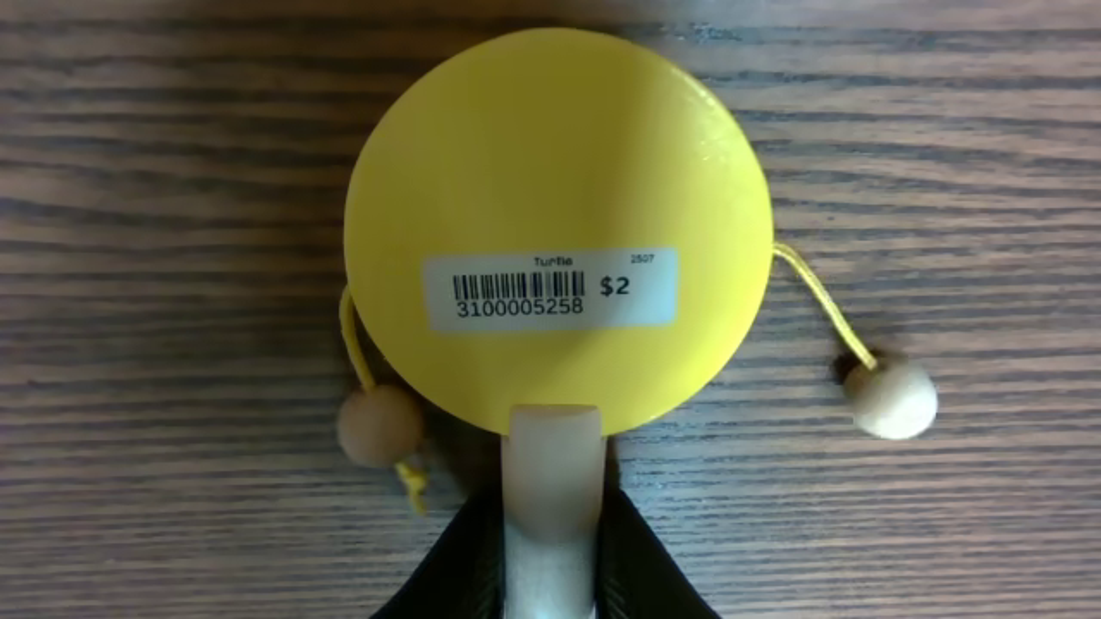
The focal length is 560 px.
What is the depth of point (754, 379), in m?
0.088
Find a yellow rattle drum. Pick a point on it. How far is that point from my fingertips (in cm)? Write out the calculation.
Where the fingertips would meet: at (548, 509), depth ≈ 9.5 cm
Yellow rattle drum: at (559, 205), depth ≈ 6.3 cm
Forward = object depth - fingertip depth = 6.3 - 9.5 = -3.2 cm
Right of the fingertips ≈ 0.2 cm
Down from the fingertips ≈ -4.6 cm
Total distance = √(forward² + right² + down²) = √((-3.2)² + 0.2² + (-4.6)²) = 5.6 cm
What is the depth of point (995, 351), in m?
0.087
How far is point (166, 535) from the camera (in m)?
0.098
